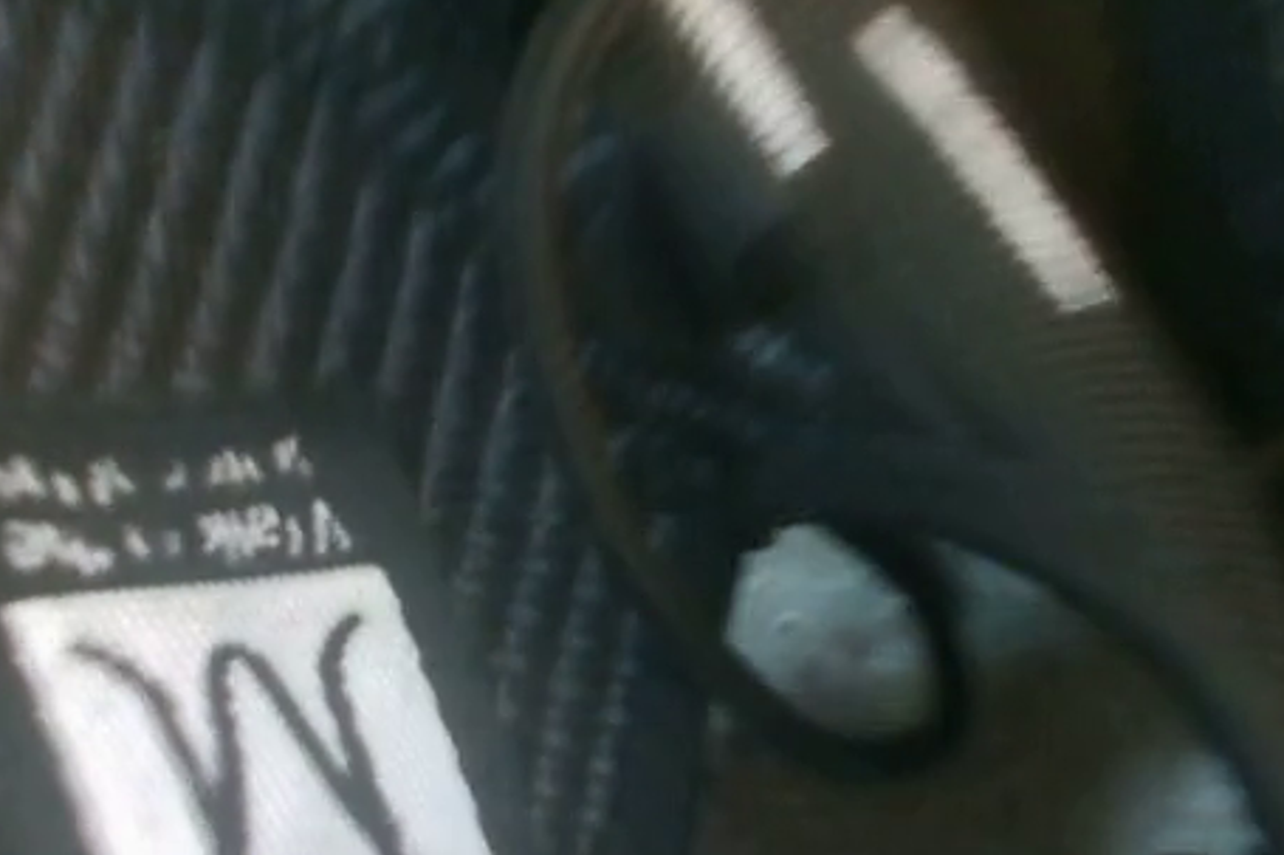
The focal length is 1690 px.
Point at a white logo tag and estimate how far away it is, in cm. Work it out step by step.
Position in the image: (261, 771)
Endpoints: (85, 842), (439, 718)
Size in pixels = √((439 − 85)² + (842 − 718)²) = 375 px
Real size ≈ 2.4 cm
Depth = focal length × real size ÷ size in pixels = 1690 × 2.4 ÷ 375 = 10.8 cm
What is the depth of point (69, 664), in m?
0.10
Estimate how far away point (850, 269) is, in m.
0.13
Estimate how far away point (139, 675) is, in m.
0.10
